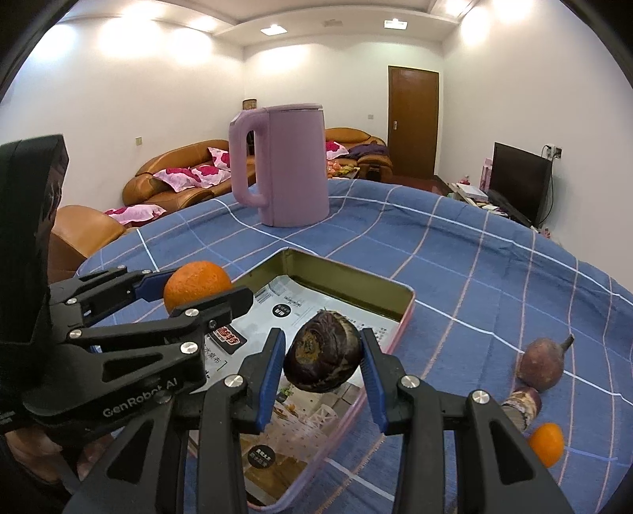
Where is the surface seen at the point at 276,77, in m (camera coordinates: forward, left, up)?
(3.267, 0.771, 3.499)

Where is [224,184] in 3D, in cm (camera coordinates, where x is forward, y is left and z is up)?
(221.8, 96.5, 88.6)

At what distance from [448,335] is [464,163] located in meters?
3.28

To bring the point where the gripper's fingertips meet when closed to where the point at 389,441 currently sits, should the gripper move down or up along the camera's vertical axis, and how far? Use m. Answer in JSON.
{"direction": "down", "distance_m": 0.081}

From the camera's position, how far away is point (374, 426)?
0.476 feet

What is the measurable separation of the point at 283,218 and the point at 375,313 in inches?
9.90

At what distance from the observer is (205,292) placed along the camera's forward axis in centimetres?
12.8

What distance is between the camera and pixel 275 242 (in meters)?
0.37

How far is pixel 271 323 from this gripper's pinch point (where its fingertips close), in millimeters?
115

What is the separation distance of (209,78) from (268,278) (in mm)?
4075

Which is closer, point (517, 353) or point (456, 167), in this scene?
point (517, 353)

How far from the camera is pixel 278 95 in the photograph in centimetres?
346.3

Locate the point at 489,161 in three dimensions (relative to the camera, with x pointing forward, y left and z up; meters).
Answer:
(1.642, -1.548, 1.010)

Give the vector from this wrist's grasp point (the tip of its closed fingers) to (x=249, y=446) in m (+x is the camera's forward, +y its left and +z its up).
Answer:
(0.002, 0.050, -0.085)

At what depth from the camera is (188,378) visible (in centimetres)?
7.6

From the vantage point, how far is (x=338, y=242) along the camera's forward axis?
362 millimetres

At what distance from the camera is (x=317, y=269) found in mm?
256

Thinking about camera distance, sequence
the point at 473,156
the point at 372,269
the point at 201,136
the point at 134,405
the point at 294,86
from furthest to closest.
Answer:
the point at 294,86, the point at 201,136, the point at 473,156, the point at 372,269, the point at 134,405

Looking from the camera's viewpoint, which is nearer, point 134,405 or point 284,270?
point 134,405

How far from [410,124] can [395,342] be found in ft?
14.48

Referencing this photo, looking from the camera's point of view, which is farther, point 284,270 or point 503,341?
point 284,270

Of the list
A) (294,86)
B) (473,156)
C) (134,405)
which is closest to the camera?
(134,405)

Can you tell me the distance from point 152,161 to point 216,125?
1.54 m

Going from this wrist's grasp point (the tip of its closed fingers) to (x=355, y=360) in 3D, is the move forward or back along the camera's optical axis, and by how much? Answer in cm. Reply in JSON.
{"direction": "back", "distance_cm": 3.0}

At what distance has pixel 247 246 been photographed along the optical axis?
36.2 cm

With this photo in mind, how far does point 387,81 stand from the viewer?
3032mm

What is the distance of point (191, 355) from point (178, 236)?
0.38m
